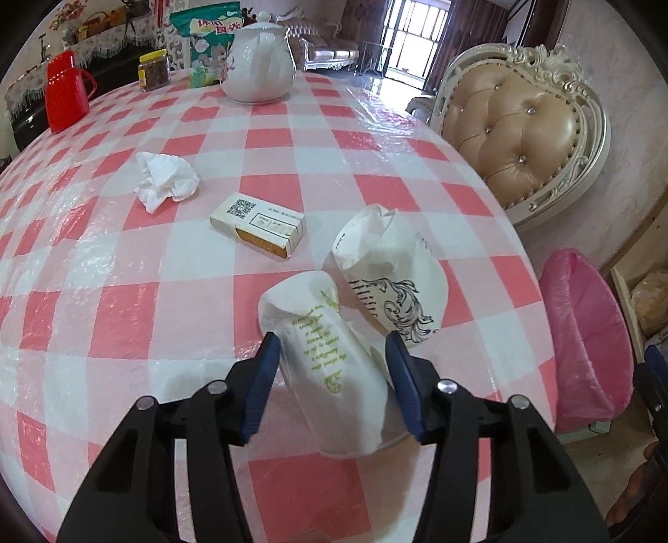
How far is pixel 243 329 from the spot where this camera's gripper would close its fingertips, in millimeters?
54

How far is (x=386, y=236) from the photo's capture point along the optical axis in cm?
12.3

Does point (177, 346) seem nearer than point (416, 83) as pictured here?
Yes

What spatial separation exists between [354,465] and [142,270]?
188 mm

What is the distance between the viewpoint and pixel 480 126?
48.0cm

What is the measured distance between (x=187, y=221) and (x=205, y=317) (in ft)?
0.29

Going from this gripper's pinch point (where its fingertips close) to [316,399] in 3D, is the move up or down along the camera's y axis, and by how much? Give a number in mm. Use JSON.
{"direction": "down", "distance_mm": 18}

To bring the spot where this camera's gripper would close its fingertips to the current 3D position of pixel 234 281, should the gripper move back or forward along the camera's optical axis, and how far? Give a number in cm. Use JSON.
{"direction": "forward", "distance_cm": 2.9}

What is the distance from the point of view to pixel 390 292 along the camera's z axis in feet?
0.43

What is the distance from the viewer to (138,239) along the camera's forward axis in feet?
0.54

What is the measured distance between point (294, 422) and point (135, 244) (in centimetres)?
17.6

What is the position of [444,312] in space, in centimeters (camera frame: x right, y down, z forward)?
(6.6, 2.3, 14.2)

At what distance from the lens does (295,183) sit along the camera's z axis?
227 mm

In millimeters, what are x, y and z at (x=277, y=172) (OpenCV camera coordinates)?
(-55, -100, 233)

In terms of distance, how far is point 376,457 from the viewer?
112 mm

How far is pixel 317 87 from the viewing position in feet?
1.45

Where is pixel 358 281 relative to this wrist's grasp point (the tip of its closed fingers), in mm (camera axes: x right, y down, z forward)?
(14, -31, 10)

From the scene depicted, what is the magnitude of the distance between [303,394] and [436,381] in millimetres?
57

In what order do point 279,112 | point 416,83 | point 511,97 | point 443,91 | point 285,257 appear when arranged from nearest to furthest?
1. point 285,257
2. point 279,112
3. point 511,97
4. point 443,91
5. point 416,83

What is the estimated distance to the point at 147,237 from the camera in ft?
0.55

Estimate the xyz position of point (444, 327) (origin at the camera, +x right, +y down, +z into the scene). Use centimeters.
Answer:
(7.7, 3.7, 16.5)

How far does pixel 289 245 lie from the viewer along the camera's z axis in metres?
0.17

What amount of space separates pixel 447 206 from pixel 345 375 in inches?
8.76

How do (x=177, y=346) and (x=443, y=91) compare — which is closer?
(x=177, y=346)

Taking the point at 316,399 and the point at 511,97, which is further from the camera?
the point at 511,97

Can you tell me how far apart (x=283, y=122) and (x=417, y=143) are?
19.6 cm

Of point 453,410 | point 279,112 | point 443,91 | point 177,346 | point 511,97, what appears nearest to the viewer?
point 453,410
